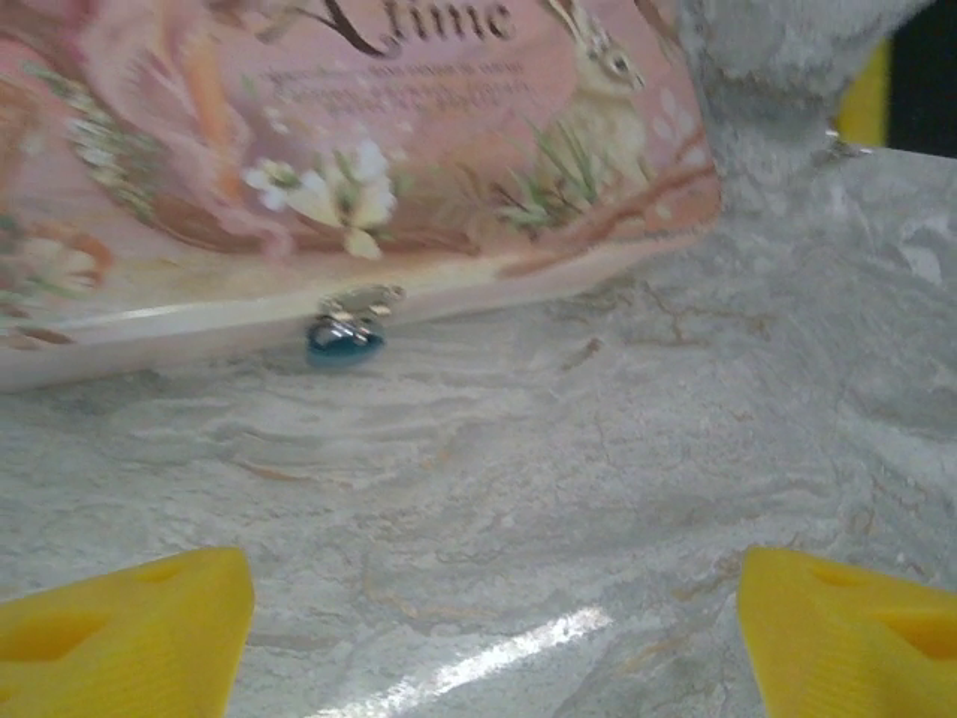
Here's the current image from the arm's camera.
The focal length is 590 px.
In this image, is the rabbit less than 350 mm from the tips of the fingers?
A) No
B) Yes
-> B) Yes
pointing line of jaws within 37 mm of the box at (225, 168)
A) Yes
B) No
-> B) No
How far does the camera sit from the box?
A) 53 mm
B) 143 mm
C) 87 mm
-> B) 143 mm
